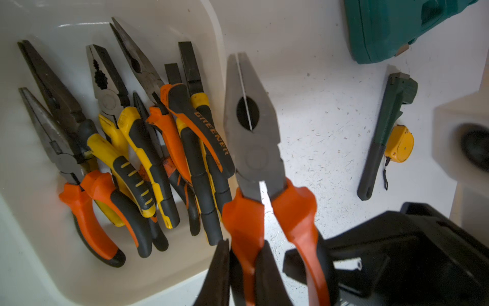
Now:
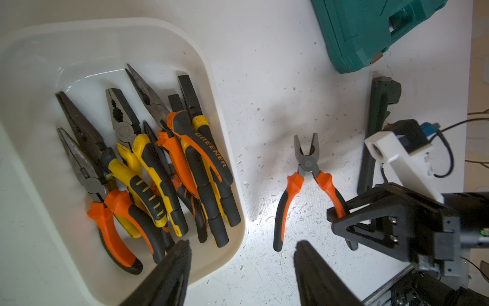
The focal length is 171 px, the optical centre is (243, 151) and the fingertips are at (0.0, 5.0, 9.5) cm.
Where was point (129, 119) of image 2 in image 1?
[115, 87]
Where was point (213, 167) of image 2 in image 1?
[213, 154]
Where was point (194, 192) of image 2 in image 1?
[189, 180]
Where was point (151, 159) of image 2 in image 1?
[141, 138]
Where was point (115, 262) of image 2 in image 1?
[92, 253]
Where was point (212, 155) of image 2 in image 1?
[213, 140]
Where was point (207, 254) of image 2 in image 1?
[198, 250]
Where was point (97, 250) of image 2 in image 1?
[71, 238]
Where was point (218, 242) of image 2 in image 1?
[210, 240]
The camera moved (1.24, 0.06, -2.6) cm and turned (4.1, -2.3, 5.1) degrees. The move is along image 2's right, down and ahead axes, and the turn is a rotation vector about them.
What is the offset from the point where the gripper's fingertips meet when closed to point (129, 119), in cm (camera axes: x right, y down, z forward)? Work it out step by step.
Same point in image 1: (115, 87)
Lens distortion: small
With the camera's turn undone = (115, 87) rotated by (-4.1, 2.3, -5.1) degrees = (124, 113)
Parallax in y = 113 - 119 = -6 px, too small to triangulate
Depth by eye: about 18.3 cm
Right of the camera: about -12.2 cm
Down from the camera: about -3.2 cm
Offset = (right, down, depth) - fingertips = (-12.2, -3.2, 18.3) - (0.0, 5.0, 9.5) = (-12.2, -8.2, 8.8) cm
Would closing now pinch that exact spot? no
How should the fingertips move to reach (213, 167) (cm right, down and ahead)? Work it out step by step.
Same point in image 1: (213, 154)
Lens distortion: small
With the camera's turn undone = (213, 154) rotated by (-4.1, 2.3, -5.1) degrees = (221, 169)
Parallax in x = 221 - 213 = 8 px, too small to triangulate
Depth by eye: about 17.8 cm
Right of the camera: about -3.2 cm
Down from the camera: about 1.5 cm
Offset = (right, down, depth) - fingertips = (-3.2, 1.5, 17.8) - (0.0, 5.0, 9.5) = (-3.2, -3.5, 8.3) cm
Would closing now pinch that exact spot? no
